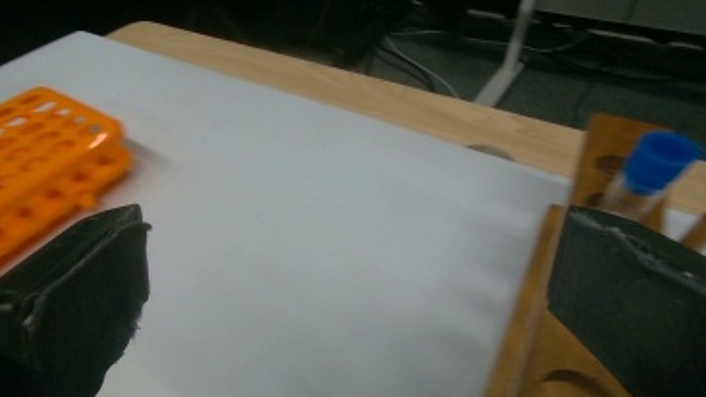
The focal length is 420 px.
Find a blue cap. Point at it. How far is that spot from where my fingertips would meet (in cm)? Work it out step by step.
Where the fingertips would meet: at (337, 222), depth ≈ 11.2 cm
Blue cap: at (666, 151), depth ≈ 14.0 cm
Forward = object depth - fingertip depth = 14.0 - 11.2 = 2.8 cm
Right of the fingertips ≈ 11.3 cm
Down from the fingertips ≈ -2.2 cm
Distance = sqrt(forward^2 + right^2 + down^2) = sqrt(2.8^2 + 11.3^2 + (-2.2)^2) = 11.8 cm
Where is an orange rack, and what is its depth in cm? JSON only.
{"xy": [14, 168], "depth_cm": 28.4}
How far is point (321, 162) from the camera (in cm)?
34.0
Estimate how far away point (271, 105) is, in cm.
40.7
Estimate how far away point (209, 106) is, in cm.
41.2
